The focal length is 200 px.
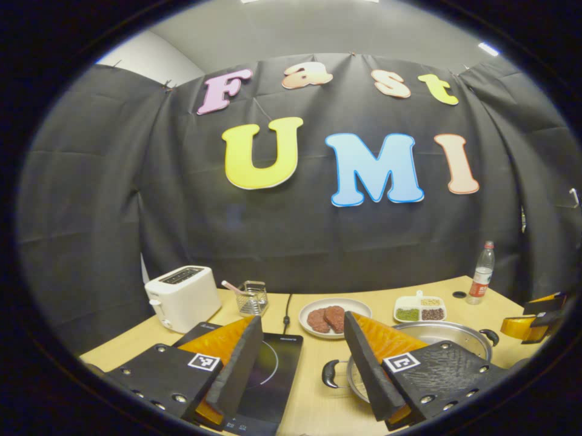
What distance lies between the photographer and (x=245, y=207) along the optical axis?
0.748 metres

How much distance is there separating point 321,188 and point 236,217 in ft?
1.177

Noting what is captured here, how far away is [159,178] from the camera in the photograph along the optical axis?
2.651 ft

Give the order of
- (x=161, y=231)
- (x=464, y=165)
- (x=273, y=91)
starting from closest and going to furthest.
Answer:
1. (x=464, y=165)
2. (x=273, y=91)
3. (x=161, y=231)

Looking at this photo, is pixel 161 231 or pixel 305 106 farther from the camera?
pixel 161 231

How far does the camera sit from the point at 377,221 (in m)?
0.672

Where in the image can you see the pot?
[450, 333]

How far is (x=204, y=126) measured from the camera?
77.8cm

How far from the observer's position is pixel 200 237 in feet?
2.595

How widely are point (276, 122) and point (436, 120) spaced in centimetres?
73.2

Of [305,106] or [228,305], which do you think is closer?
[228,305]

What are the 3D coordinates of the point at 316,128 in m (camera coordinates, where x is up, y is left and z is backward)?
(0.411, -0.095, -0.697)

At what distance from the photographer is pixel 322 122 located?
2.270 ft

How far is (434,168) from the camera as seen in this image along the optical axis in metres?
0.611

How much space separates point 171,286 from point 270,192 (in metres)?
0.504

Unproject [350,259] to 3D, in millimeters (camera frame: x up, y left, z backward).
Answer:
(-180, -223, -697)

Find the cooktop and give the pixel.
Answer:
(271, 369)

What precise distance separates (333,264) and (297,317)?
27.4 cm

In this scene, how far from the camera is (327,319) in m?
0.463
